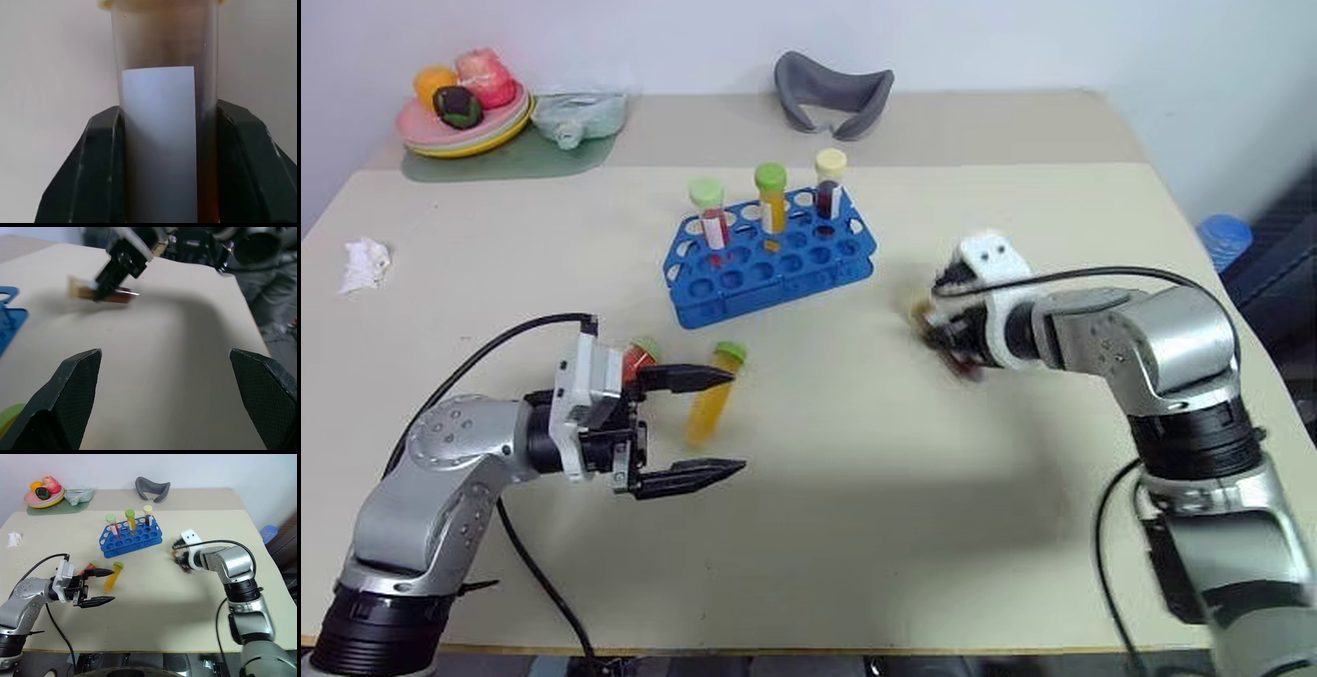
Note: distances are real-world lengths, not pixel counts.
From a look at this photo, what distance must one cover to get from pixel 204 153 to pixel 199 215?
0.01m

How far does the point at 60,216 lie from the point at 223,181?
38 mm

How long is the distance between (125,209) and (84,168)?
2.1cm

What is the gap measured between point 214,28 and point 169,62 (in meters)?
0.02

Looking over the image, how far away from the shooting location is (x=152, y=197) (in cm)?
7.8

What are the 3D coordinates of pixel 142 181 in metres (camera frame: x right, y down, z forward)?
(-0.001, 0.015, 0.078)

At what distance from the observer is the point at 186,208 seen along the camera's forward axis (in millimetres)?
78

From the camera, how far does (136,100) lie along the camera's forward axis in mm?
77

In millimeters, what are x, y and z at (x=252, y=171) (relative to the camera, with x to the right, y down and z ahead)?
(19, 11, 66)

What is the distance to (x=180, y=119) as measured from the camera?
0.07m

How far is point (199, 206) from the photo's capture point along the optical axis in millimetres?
80

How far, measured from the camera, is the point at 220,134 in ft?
0.27

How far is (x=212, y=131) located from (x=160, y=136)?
13 millimetres

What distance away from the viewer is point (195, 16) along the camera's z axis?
3.07 inches

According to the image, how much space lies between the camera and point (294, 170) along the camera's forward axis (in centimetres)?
6.6

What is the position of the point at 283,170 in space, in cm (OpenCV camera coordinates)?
(2.5, 1.1, 6.5)

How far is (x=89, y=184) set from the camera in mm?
64
